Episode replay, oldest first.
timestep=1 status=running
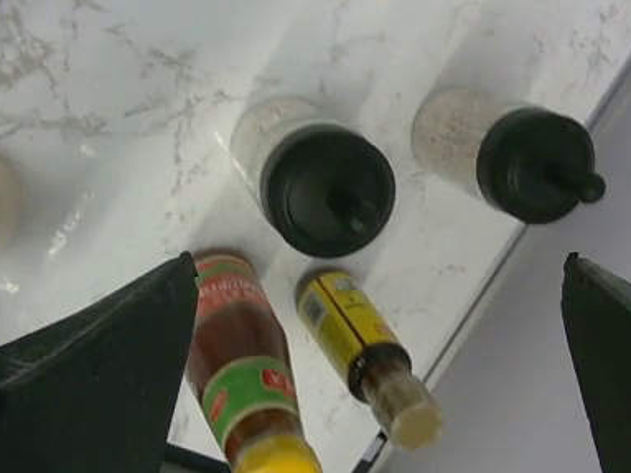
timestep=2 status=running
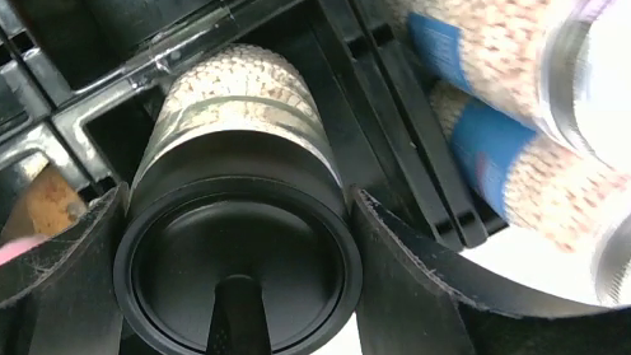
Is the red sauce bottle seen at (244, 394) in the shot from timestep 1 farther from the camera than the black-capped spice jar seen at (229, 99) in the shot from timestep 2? Yep
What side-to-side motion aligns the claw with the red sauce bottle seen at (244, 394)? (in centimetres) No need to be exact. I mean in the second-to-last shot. left 6
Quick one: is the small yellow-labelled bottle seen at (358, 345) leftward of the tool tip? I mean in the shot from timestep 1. Yep
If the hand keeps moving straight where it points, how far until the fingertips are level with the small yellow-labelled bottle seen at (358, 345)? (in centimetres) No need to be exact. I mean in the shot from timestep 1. 8
